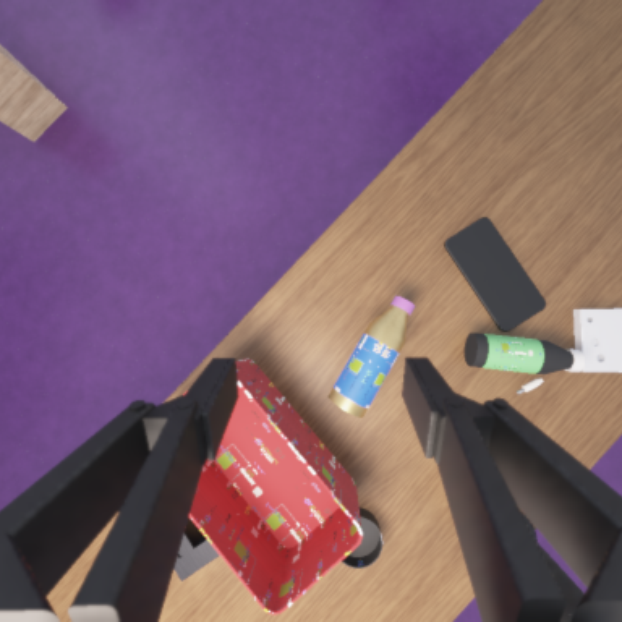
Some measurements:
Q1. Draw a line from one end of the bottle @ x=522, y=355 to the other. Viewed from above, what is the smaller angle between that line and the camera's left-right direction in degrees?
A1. 6

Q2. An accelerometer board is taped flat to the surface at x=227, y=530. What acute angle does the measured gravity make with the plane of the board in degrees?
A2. 0

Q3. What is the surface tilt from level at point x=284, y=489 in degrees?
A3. 0

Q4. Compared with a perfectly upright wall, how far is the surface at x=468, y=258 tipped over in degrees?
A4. 90

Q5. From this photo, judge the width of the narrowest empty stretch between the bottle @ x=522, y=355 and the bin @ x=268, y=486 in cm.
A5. 22.6

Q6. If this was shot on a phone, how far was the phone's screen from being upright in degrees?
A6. 84

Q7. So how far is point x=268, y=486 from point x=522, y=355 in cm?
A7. 39.1

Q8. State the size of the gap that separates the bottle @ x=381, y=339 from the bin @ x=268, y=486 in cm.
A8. 5.4

